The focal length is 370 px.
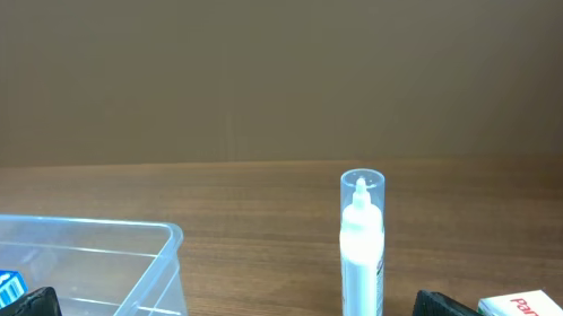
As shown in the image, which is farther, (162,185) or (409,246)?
(162,185)

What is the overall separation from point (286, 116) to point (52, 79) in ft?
1.468

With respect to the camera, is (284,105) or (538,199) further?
(284,105)

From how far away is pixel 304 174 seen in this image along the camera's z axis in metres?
0.596

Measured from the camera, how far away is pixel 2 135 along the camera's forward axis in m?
0.733

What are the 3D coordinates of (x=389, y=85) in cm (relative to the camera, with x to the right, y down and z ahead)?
(16.1, -11.0, 57.7)

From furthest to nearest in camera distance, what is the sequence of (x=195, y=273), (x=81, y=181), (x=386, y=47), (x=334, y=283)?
(x=81, y=181) → (x=386, y=47) → (x=195, y=273) → (x=334, y=283)

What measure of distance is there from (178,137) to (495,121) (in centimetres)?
51.8

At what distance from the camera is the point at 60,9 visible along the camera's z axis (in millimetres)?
597

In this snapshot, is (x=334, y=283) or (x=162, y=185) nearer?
(x=334, y=283)

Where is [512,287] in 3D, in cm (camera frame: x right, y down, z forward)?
(20.8, 11.8, 34.7)

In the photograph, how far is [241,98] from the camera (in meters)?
0.618

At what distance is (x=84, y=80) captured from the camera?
64.8cm

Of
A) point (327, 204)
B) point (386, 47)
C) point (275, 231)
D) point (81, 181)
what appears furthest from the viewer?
point (81, 181)

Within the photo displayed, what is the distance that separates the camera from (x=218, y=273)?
0.389m

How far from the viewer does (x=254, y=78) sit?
0.601 m

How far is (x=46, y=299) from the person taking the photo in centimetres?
8.1

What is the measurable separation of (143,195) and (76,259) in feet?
0.804

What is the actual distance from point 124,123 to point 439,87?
54.0 centimetres

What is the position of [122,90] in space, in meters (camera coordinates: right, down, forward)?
(-0.289, -0.122, 0.645)

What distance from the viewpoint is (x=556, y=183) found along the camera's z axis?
19.99 inches

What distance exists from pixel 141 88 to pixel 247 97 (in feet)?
0.632

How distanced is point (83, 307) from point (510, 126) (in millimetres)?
621
